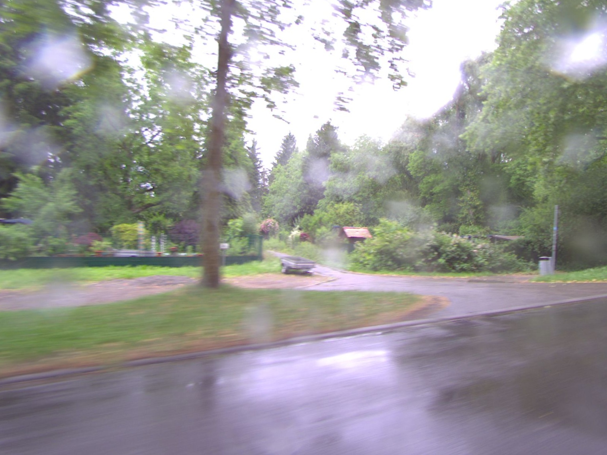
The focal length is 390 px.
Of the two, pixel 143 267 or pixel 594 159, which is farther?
pixel 594 159

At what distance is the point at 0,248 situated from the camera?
65.1 ft

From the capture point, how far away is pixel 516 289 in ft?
32.2

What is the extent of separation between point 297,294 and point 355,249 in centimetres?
1832

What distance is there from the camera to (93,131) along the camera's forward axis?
1352 inches

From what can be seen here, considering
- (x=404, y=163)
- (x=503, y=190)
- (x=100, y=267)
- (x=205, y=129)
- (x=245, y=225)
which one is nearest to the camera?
(x=205, y=129)

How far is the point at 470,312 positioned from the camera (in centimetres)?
708

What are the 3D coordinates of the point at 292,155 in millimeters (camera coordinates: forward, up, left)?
(74540, 12996, 1964)

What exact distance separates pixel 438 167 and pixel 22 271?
4607 cm

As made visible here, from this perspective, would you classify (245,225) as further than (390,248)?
Yes

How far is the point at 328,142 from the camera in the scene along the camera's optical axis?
11.0m

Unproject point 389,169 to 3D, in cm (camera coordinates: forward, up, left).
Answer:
(6377, 908, -1422)

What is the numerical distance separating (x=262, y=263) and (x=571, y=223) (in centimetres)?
1837

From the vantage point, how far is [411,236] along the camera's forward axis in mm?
22702

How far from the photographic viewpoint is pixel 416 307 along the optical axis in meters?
7.46

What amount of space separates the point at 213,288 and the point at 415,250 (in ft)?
54.1

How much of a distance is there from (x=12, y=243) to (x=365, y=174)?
150 ft

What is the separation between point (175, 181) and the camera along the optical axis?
3262 centimetres

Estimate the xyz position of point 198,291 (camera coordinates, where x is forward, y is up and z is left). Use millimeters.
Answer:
(7572, -1175, 1982)

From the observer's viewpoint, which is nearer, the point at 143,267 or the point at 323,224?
the point at 143,267

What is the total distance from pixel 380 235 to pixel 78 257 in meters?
16.6

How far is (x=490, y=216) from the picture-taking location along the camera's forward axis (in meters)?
47.3

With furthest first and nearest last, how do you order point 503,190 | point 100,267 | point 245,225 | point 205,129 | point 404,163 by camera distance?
point 404,163 → point 503,190 → point 245,225 → point 100,267 → point 205,129
